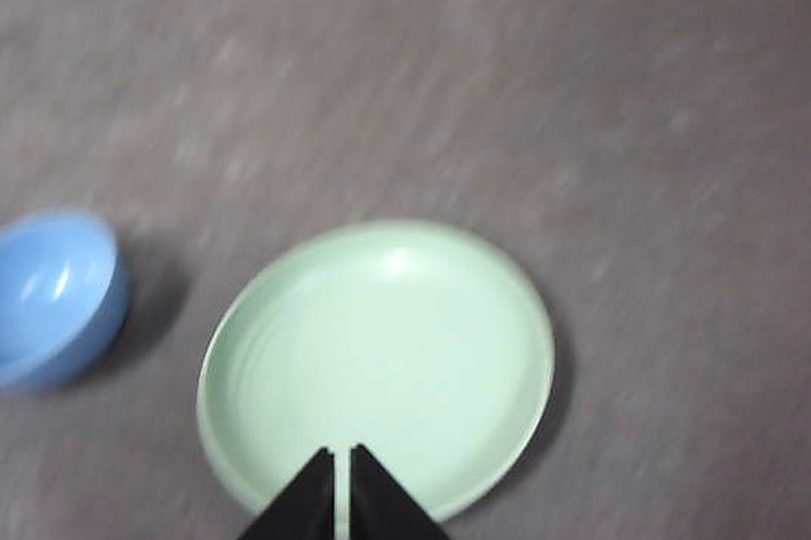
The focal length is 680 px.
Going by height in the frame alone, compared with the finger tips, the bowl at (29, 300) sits higher.
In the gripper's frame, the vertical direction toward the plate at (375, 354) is down.
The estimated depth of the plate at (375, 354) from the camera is 405 millimetres.
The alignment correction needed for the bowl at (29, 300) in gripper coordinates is 227 millimetres to the left and 106 millimetres down.
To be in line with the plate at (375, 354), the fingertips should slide 22 millimetres to the right.
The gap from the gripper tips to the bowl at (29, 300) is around 442 millimetres.
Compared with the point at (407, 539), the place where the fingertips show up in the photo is higher.
